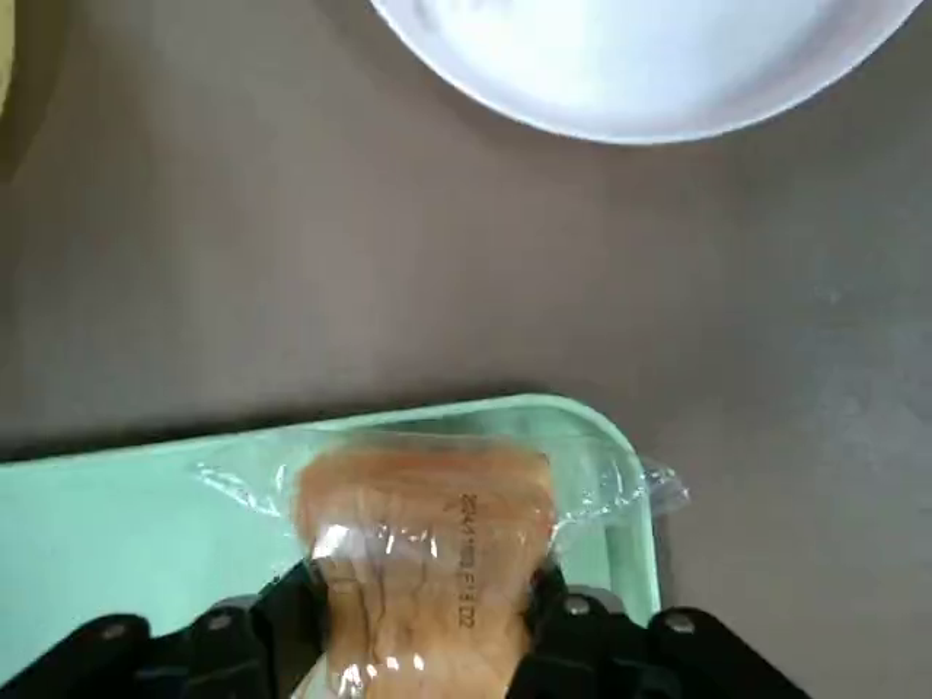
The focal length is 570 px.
Are the gripper fingertips closer than 70 millimetres to the white plate at pixel x=616, y=72? -> no
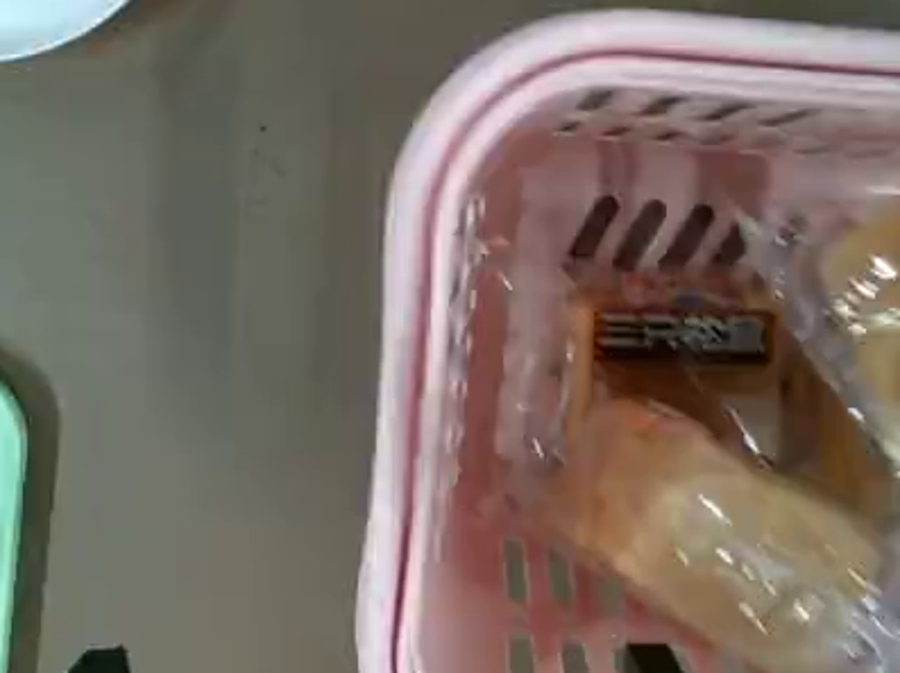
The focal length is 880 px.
Are the gripper fingertips closer than 500 millimetres to the basket at pixel x=574, y=146? -> yes
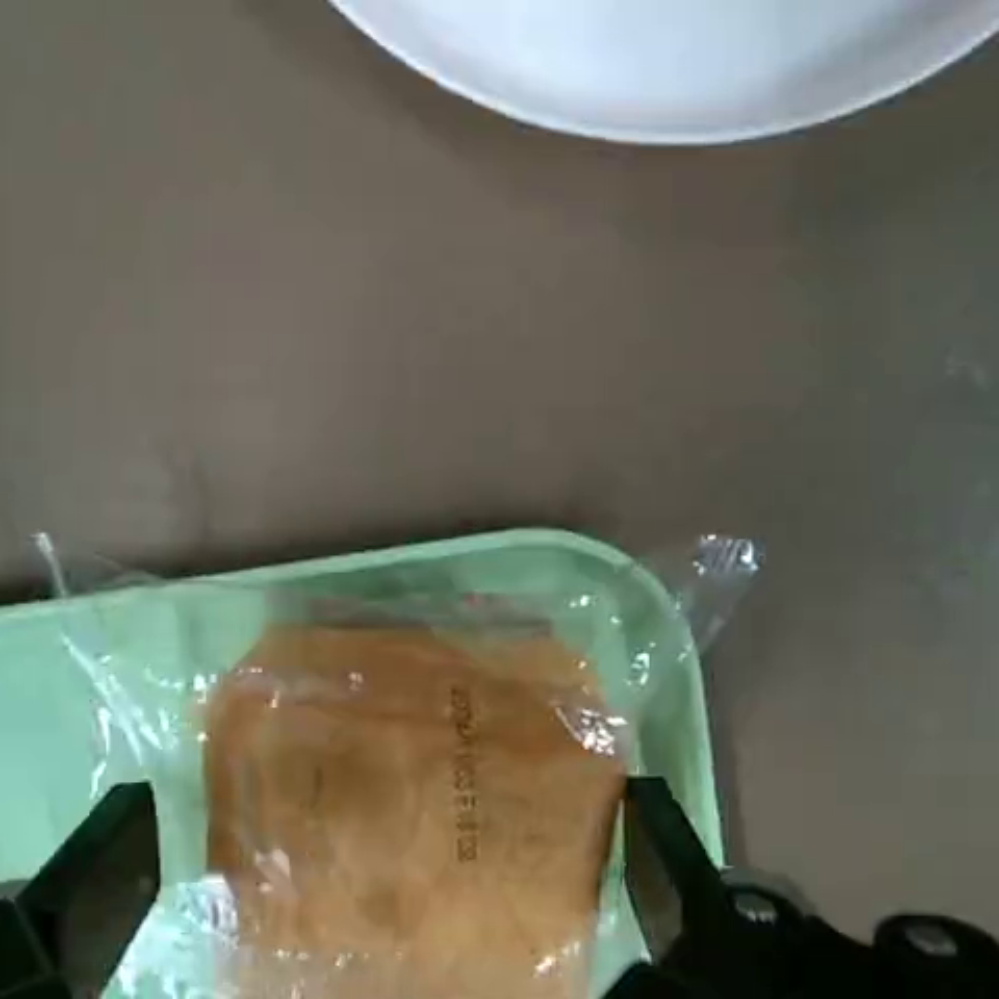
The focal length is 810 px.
Are the gripper fingertips closer than 100 millimetres to the white plate at pixel x=627, y=71? -> no
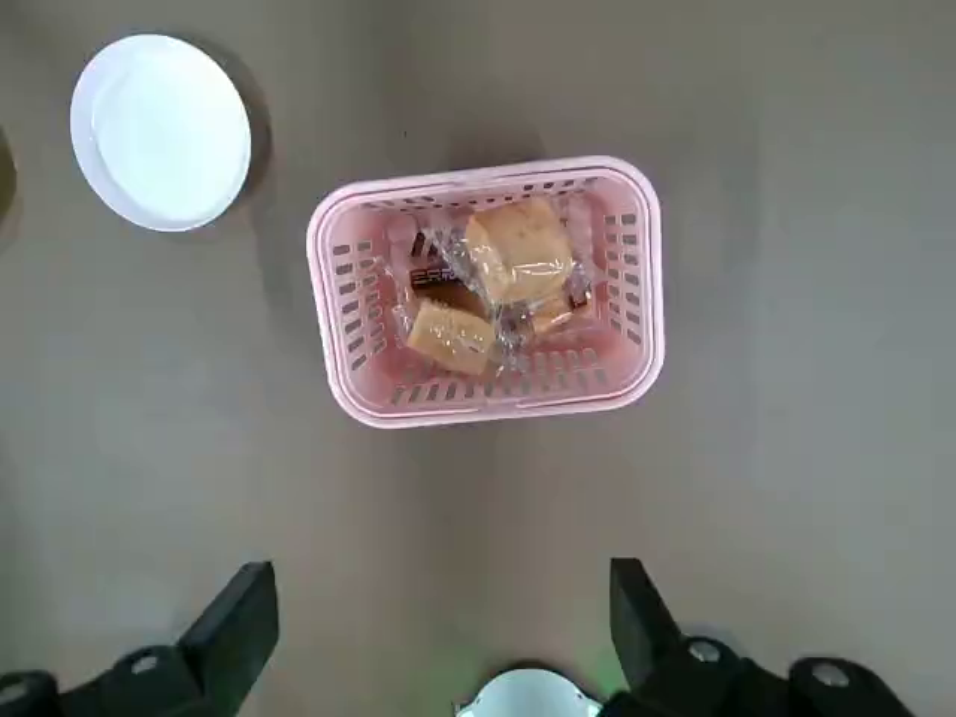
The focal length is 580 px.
Are the gripper fingertips closer than 600 millimetres to the small pink basket at pixel x=599, y=369? -> yes
